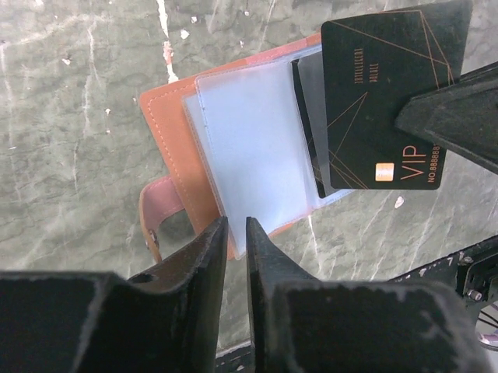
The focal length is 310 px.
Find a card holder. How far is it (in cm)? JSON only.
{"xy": [244, 116], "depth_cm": 15.6}
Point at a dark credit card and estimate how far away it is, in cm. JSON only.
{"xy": [387, 57], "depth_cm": 12.7}
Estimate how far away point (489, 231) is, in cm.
32.3
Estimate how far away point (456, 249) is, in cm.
30.4
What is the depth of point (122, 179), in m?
0.152
